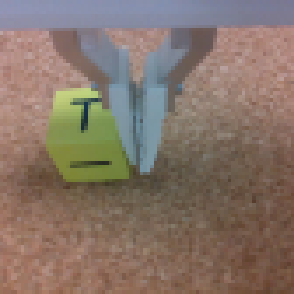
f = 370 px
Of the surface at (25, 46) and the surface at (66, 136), the surface at (66, 136) is higher.
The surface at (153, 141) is 35mm above the table.
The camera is 164mm above the table.
